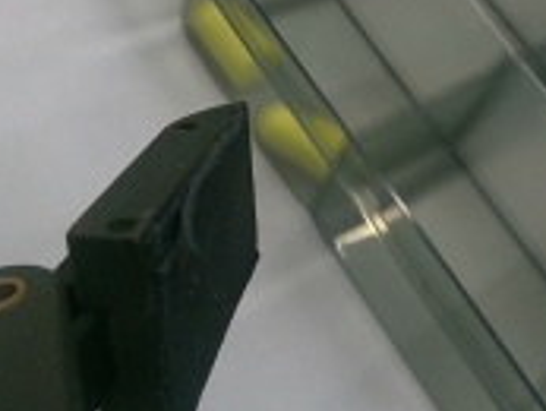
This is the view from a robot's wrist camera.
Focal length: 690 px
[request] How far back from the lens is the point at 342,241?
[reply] 0.159m
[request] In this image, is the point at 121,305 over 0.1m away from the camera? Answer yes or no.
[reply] no
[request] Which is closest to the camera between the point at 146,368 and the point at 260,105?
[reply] the point at 146,368
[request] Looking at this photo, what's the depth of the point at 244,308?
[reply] 0.157m
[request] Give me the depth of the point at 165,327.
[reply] 0.073m
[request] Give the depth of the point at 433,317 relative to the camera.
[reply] 0.127m
